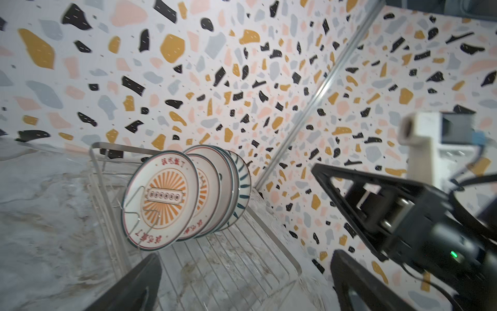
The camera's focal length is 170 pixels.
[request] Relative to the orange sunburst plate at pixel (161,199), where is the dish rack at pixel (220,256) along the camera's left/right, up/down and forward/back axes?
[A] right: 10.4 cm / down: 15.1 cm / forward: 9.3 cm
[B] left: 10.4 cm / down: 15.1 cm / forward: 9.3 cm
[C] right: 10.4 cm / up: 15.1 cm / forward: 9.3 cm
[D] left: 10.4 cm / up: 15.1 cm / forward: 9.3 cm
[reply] A
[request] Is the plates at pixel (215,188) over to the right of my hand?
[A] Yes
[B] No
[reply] B
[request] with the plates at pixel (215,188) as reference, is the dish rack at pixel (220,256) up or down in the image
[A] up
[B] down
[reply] B
